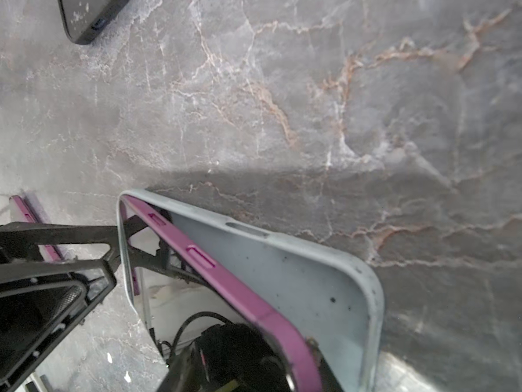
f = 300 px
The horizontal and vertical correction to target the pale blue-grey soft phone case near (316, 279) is 26mm right and 14mm up.
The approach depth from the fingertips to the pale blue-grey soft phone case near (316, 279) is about 21mm.
